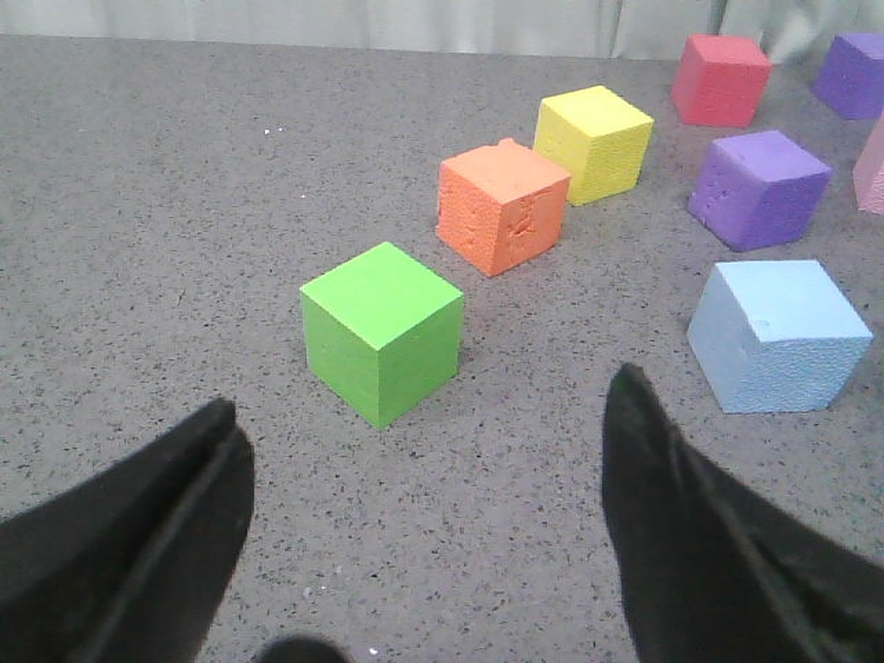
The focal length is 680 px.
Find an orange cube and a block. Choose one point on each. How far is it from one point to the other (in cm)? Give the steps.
Orange cube: at (502, 192), depth: about 42.0 cm
Block: at (381, 318), depth: about 33.0 cm
Gap in the image plane: about 10.1 cm
Depth gap = 42.0 - 33.0 = 9.0 cm
Distance = sqrt(gap in the image plane^2 + depth gap^2) = sqrt(10.1^2 + 9.0^2) = 13.5 cm
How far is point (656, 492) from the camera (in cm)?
9.7
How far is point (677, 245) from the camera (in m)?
0.489
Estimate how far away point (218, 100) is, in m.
0.619
